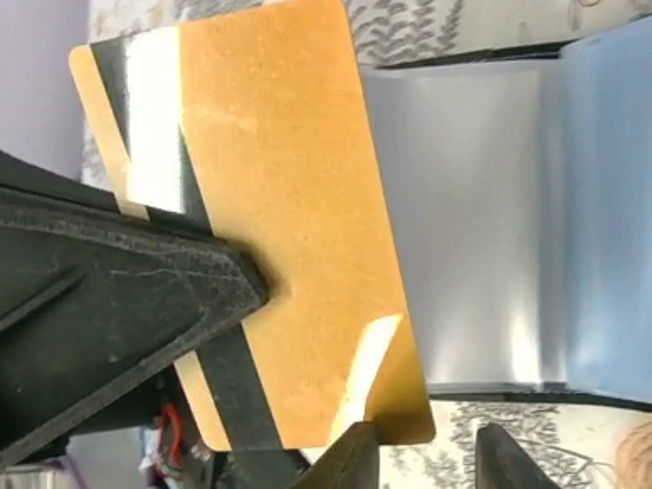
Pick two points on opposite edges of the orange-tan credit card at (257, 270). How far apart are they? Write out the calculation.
True size ≈ 8.2 cm
Opposite edges: (204, 20), (296, 449)
Size in pixels = √((296 - 204)² + (449 - 20)²) = 439 px
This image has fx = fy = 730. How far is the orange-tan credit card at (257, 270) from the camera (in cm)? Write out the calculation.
Depth = focal length × true size / size in pixels = 730 × 8.2 / 439 = 13.6 cm
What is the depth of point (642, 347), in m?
0.187
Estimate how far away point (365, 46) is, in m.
0.290
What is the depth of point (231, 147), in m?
0.127
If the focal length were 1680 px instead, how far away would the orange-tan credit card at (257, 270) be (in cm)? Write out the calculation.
Depth = focal length × true size / size in pixels = 1680 × 8.2 / 439 = 31.4 cm
